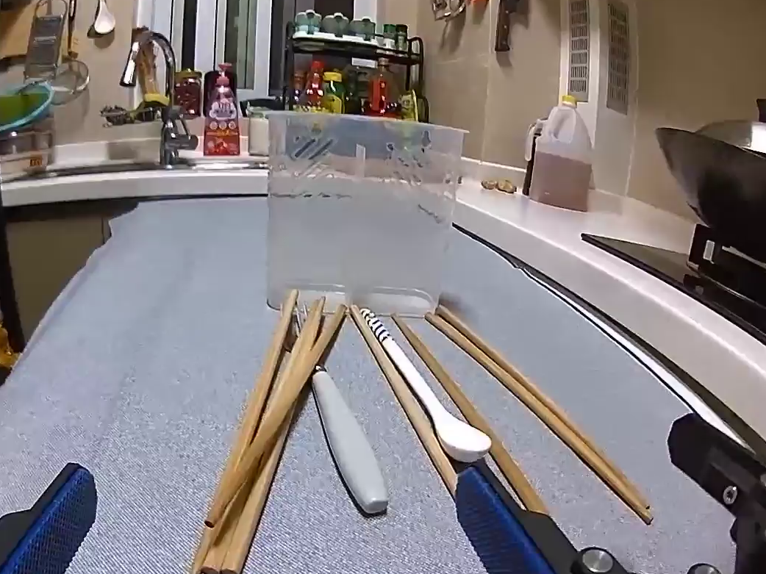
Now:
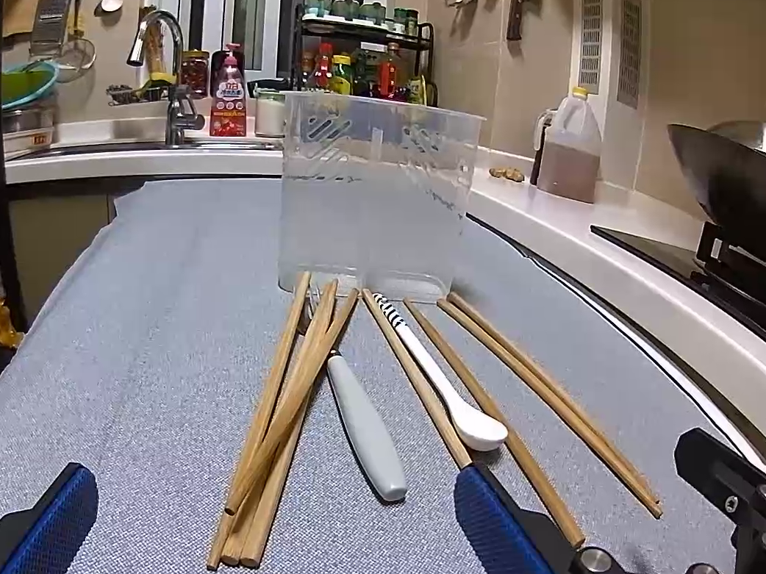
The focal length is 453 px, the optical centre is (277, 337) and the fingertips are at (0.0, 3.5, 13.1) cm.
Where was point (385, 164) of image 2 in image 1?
[371, 180]
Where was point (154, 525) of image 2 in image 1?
[139, 537]
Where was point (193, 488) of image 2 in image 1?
[178, 503]
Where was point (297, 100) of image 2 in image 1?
[281, 119]
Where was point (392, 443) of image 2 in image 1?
[375, 456]
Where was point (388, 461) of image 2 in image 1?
[370, 474]
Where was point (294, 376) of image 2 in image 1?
[279, 392]
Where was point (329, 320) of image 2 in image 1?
[315, 337]
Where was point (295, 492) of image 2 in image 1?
[277, 506]
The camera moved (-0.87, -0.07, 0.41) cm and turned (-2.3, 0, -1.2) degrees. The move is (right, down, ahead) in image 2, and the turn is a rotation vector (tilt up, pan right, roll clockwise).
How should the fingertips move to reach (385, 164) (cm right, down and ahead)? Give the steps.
In image 1: (371, 180)
Lens distortion: too large to triangulate
Estimated depth: about 30.3 cm
Right of the camera: about 7.7 cm
Down from the camera: about -12.4 cm
From the fingertips = (right, down, depth) - fingertips = (7.7, -12.4, 30.3) - (0.0, 3.5, 13.1) = (7.7, -15.9, 17.2) cm
Between the fingers? no
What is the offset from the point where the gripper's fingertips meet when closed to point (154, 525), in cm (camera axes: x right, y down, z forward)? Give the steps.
In image 1: (139, 537)
Lens distortion: too large to triangulate
Estimated depth: about 15.4 cm
Right of the camera: about -4.6 cm
Down from the camera: about 7.0 cm
From the fingertips = (right, down, depth) - fingertips = (-4.6, 7.0, 15.4) - (0.0, 3.5, 13.1) = (-4.6, 3.5, 2.3) cm
Between the fingers? no
